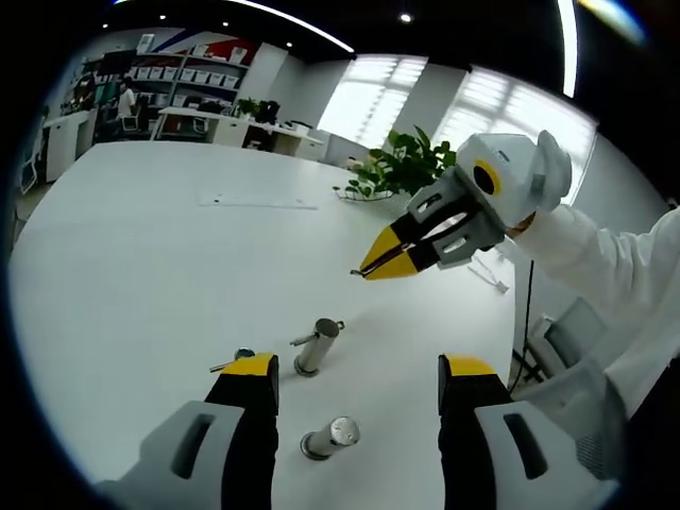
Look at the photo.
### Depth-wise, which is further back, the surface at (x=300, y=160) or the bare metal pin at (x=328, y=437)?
the surface at (x=300, y=160)

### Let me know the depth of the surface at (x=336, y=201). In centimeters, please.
It's roughly 67.6 centimetres from the lens.

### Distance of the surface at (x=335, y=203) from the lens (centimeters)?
Depth: 64.9 centimetres.

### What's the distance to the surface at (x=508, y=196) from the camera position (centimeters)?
Maybe 11.8 centimetres.

